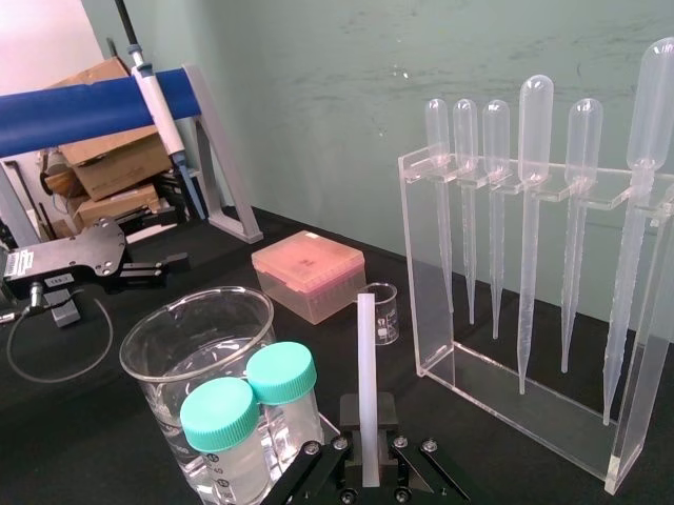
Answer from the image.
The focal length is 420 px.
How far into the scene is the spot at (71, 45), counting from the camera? 211 cm
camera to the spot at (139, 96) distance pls 56 cm
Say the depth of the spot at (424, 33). 68 cm
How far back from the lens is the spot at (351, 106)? 88 cm
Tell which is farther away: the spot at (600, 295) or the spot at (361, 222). The spot at (361, 222)
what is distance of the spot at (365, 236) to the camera 103 cm
